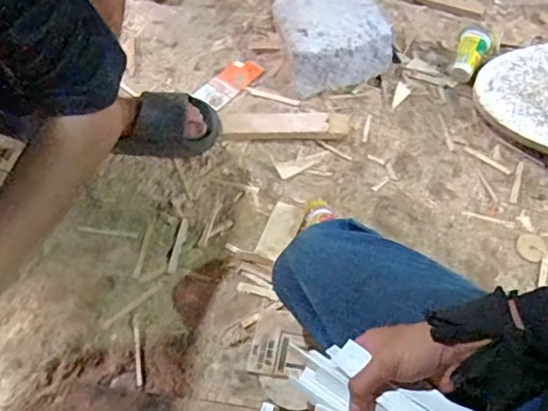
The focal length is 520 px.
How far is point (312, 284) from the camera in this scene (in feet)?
1.802

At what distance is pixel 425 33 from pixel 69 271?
777mm

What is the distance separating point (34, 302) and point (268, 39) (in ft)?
1.958

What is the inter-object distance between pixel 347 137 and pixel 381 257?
1.202ft

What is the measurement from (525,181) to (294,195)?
0.386 m

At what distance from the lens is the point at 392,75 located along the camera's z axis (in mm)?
939

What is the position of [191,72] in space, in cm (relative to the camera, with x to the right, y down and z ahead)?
(-14.4, -24.4, 96.6)

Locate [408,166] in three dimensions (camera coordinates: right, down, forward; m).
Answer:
(0.224, -0.066, 0.822)

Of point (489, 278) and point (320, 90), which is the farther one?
point (320, 90)

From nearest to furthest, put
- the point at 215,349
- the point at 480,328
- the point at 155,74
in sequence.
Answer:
the point at 480,328
the point at 215,349
the point at 155,74

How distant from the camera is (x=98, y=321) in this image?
28.72 inches

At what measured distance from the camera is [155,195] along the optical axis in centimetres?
84.3

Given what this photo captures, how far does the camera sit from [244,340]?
701mm

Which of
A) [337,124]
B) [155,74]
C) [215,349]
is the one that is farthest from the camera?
[155,74]

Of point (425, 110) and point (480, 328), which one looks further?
point (425, 110)

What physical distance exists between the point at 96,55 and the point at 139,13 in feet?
1.649

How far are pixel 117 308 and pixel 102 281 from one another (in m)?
0.054

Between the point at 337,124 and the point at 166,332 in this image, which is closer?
the point at 166,332

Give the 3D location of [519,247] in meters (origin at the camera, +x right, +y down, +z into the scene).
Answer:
(0.377, 0.065, 0.747)

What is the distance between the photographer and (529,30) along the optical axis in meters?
0.998

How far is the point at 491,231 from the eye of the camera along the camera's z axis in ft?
2.490

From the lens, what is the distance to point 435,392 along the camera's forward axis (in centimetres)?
41.8

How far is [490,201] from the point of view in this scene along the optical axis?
79.1cm
